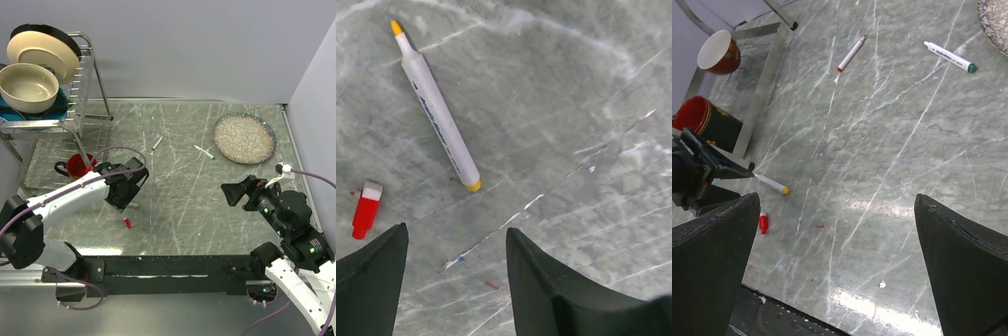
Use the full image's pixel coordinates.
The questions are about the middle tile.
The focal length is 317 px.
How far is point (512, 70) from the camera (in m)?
0.193
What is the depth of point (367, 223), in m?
0.211
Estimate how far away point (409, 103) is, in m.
0.190
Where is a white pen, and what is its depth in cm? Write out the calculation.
Location: (438, 117)
Edge pixels: (392, 19), (477, 190)
Span in pixels = √((477 - 392)² + (190 - 19)²) = 191 px
True span ≈ 11.4 cm
Depth = focal length · true span / span in pixels = 317 · 11.4 / 191 = 18.9 cm
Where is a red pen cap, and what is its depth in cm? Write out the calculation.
Location: (366, 210)
Edge pixels: (356, 208), (376, 214)
Span in pixels = √((376 - 356)² + (214 - 208)²) = 21 px
True span ≈ 1.3 cm
Depth = focal length · true span / span in pixels = 317 · 1.3 / 21 = 19.6 cm
